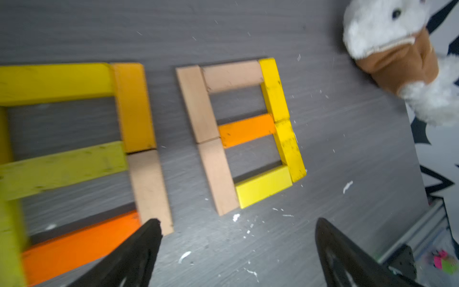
Which lies nearer to the arm's fingertips, the bright yellow plank at (50, 175) or the orange plank at (244, 130)? Reply in plain English.
In the comparison of the bright yellow plank at (50, 175) and the orange plank at (244, 130), the gripper's nearest is the orange plank.
What is the separation between the fingertips and the yellow block at (271, 181)? Round it. Reply in plain English.
The gap between the jaw tips and the yellow block at (271, 181) is about 15 cm.
